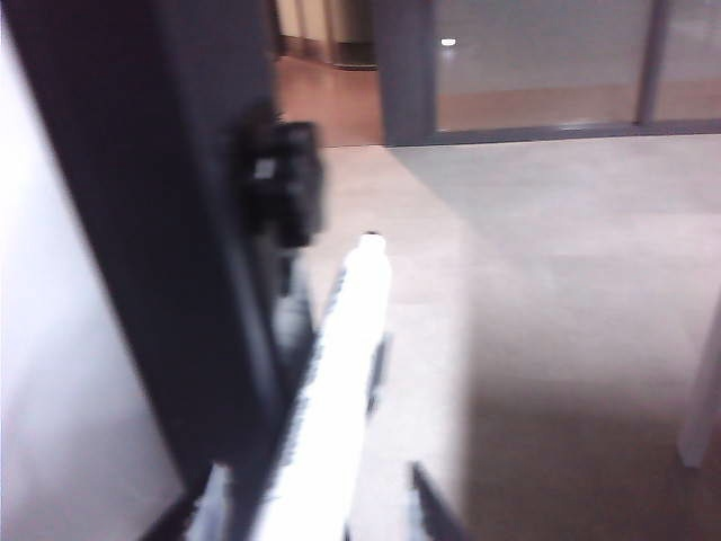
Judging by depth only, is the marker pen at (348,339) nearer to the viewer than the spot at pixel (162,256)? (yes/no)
No

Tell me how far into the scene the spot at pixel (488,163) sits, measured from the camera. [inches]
Approx. 99.8in

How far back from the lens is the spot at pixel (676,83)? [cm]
Approx. 239.9cm

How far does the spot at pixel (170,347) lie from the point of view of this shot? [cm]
Approx. 9.9cm

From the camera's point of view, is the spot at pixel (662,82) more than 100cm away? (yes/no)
Yes

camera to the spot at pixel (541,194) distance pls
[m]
Approx. 2.176m

